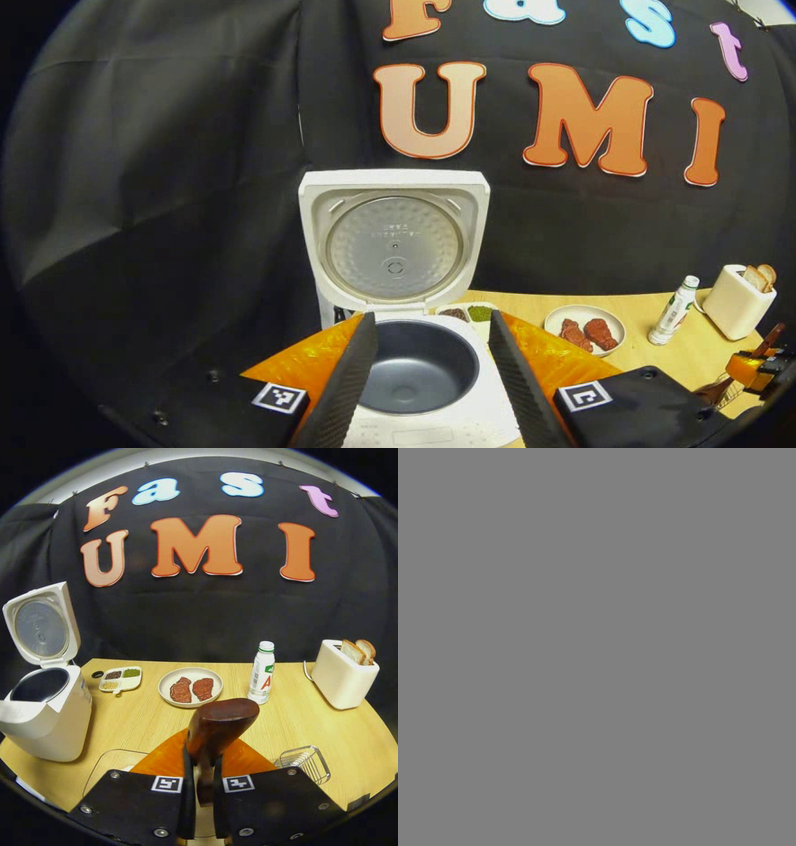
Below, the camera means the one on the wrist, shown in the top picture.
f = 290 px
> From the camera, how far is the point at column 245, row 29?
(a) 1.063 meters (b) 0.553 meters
b
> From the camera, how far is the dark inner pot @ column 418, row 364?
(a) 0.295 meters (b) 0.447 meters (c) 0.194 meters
b
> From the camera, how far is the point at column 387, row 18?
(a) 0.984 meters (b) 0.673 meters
b
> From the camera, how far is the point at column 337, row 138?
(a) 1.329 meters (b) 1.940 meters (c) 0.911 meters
c
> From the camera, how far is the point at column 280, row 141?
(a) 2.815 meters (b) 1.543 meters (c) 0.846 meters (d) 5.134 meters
c
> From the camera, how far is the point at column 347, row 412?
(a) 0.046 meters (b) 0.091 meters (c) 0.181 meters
b
